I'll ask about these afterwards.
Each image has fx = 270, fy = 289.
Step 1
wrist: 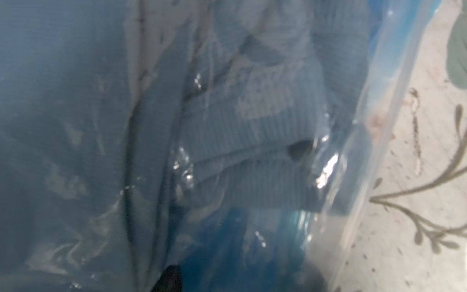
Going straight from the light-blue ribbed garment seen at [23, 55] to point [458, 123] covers 0.155 m.
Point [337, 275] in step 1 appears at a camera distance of 0.102 m.
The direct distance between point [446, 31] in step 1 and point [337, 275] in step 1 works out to 0.092 m.
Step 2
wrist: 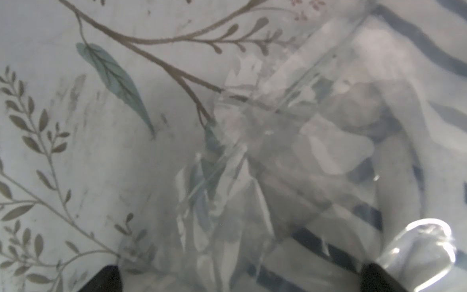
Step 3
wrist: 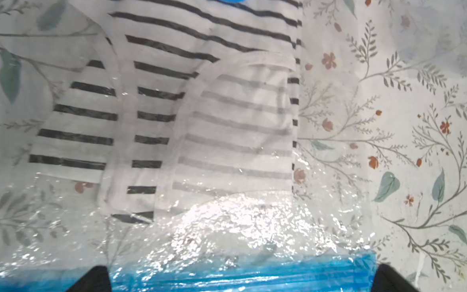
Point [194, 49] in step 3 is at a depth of 0.229 m.
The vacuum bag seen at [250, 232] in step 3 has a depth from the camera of 0.224 m.
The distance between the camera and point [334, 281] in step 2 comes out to 0.101 m.
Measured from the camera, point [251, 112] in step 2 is 0.098 m away.
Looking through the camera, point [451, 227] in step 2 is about 0.093 m away.
